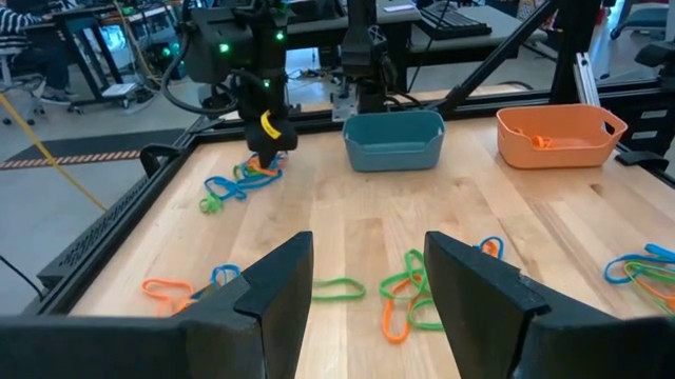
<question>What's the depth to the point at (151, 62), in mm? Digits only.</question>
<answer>4226</answer>
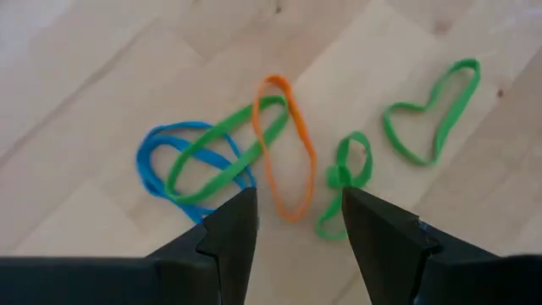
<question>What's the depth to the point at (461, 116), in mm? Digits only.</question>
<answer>152</answer>
